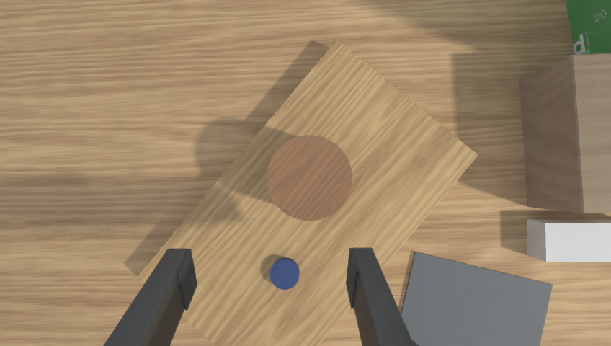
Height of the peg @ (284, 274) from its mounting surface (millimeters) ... 6
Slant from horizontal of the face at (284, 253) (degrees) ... 1
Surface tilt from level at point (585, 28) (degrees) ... 90
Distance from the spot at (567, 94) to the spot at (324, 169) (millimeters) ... 154
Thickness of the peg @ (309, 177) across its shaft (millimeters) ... 50
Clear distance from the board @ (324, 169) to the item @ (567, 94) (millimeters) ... 41
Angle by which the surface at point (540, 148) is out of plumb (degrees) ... 0
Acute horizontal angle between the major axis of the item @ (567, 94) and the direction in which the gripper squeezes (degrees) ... 87
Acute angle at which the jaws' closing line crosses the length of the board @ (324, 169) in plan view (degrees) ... 50
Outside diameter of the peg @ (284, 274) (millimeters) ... 20
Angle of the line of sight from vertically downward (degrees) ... 2
